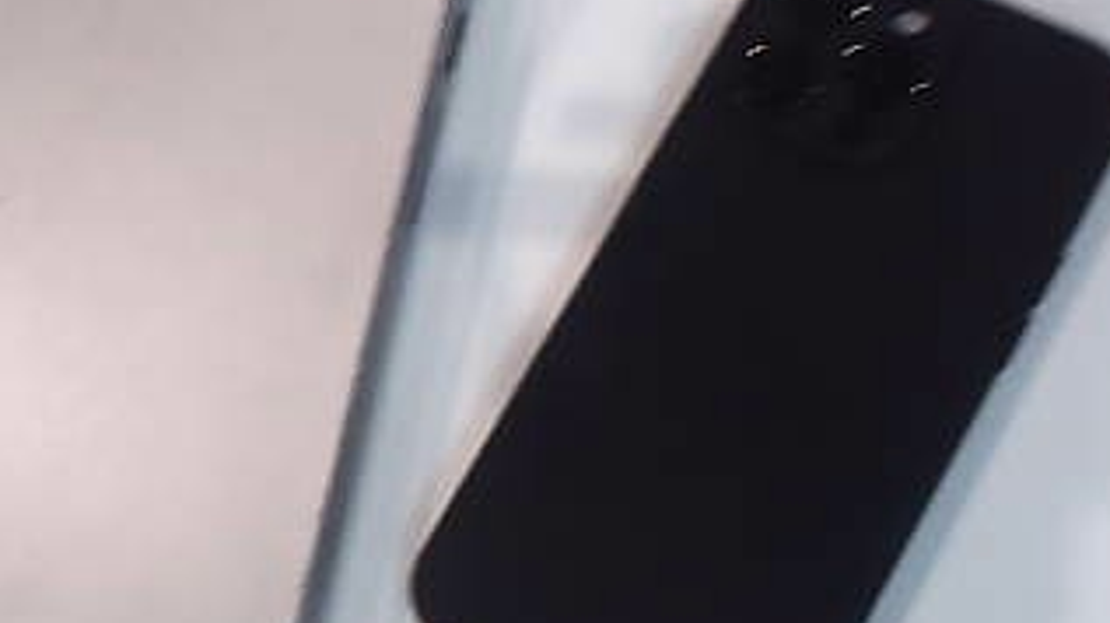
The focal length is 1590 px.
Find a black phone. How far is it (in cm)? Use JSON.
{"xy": [677, 526], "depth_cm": 29.3}
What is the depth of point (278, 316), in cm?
30.9
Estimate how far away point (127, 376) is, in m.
0.31
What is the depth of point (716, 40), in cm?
33.1
